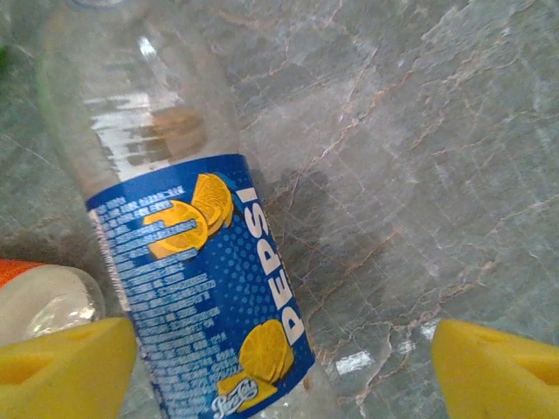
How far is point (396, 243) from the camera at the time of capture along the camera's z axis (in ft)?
0.505

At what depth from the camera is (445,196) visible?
6.00 inches

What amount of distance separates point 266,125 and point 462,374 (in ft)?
0.385

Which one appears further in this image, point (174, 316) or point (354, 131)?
point (354, 131)

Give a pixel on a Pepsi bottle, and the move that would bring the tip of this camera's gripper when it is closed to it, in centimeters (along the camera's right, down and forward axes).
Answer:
(205, 288), offset (-2.1, -1.3, -0.1)

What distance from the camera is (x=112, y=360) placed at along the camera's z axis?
0.081 meters

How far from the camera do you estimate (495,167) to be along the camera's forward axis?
0.496 ft

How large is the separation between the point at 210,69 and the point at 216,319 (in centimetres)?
11.2

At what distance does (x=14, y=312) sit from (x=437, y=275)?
6.44 inches

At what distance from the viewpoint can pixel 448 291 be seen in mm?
154

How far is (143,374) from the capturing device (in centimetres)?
16.1

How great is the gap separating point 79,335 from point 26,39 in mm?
149

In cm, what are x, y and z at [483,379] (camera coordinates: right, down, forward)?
(4.3, 3.7, 7.2)

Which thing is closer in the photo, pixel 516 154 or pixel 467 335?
pixel 467 335

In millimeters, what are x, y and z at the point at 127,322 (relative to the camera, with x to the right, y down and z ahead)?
(-41, 31, 89)

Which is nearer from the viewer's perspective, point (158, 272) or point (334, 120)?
point (158, 272)

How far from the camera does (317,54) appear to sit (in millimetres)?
152

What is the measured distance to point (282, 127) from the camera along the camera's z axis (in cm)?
15.4
